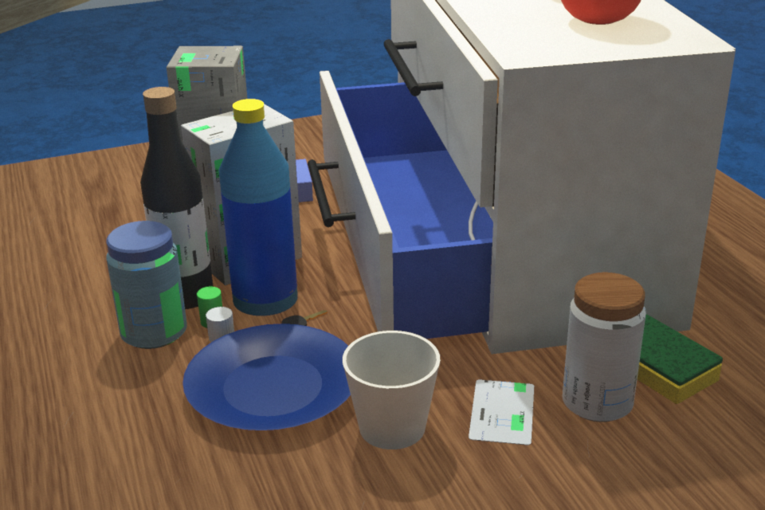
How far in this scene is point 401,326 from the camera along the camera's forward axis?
987mm

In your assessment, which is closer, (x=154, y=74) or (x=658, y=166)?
(x=658, y=166)

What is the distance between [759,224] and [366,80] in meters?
3.173

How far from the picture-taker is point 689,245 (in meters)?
0.975

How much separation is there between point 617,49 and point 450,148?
0.207 meters

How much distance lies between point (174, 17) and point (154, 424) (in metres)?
4.455

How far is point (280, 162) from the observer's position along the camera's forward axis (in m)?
1.001

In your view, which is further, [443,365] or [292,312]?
[292,312]

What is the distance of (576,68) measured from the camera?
0.862 metres

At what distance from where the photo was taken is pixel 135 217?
1.259 m

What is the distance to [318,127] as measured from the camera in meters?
1.494

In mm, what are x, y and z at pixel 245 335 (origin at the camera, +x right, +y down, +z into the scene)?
(-136, 79, 1005)

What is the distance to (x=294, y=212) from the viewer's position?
113.1 cm

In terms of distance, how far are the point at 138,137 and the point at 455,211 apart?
278.6cm

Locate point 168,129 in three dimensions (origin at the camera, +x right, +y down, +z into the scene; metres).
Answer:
(-0.208, -0.122, 0.991)

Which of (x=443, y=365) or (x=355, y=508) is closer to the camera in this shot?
(x=355, y=508)

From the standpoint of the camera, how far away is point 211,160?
103.9cm

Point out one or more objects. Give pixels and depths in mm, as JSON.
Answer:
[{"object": "bottle", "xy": [257, 217], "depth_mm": 1004}]
